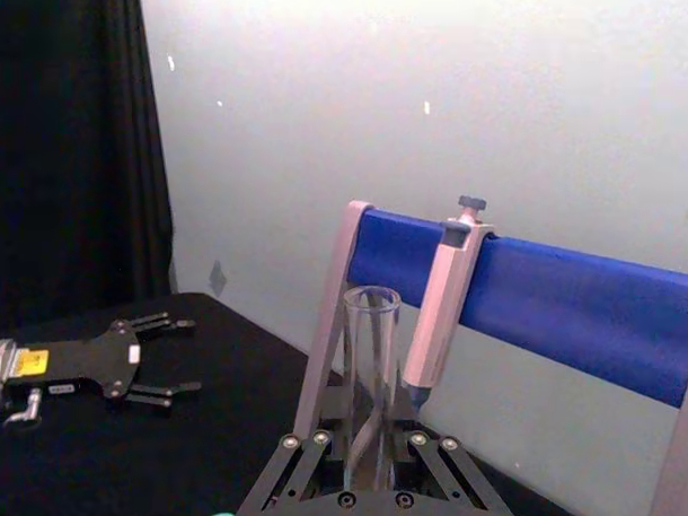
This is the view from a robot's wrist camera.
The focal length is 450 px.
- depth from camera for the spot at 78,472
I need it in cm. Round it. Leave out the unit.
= 43
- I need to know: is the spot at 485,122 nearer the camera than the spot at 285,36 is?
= yes
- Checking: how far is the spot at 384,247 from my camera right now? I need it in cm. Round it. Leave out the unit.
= 38
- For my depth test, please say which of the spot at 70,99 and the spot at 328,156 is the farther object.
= spot at 70,99
